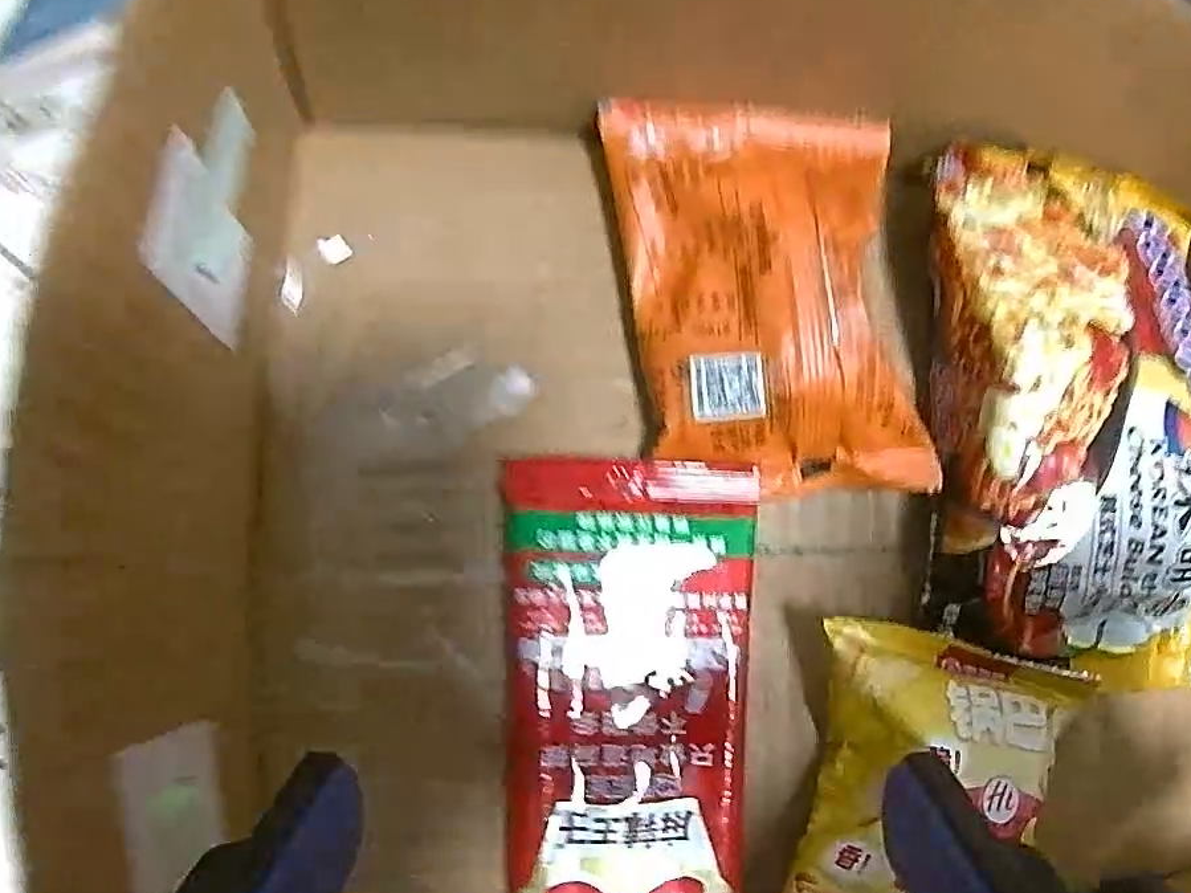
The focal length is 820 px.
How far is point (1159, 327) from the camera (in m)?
0.195
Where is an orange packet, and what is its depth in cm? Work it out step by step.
Location: (747, 212)
Opposite edges: (633, 316), (861, 281)
Size in the image = sqrt((861 - 633)^2 + (316 - 281)^2) = 231 px
Physical size: about 5.6 cm
Depth = focal length * physical size / size in the image = 820 * 5.6 / 231 = 19.9 cm
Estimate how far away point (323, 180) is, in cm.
19.7
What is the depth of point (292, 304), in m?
0.195
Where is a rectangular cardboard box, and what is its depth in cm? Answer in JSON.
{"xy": [248, 534], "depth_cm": 18.3}
